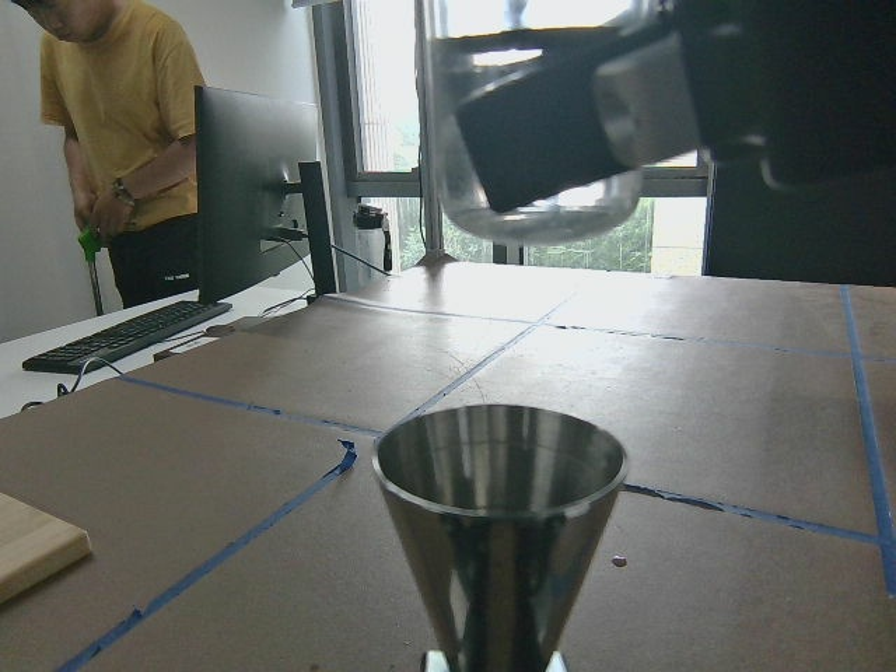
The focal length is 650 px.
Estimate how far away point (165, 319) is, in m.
1.380
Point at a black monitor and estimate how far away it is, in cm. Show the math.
Position in the image: (256, 140)
Edges: (262, 97), (266, 277)
Size in the image = √((266 - 262)² + (277 - 97)²) = 180 px
Real size ≈ 30.8 cm
Distance from the camera = focal length × real size / size in the image = 650 × 30.8 / 180 = 111.2 cm
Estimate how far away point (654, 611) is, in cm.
37.8
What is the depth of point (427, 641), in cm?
36.4
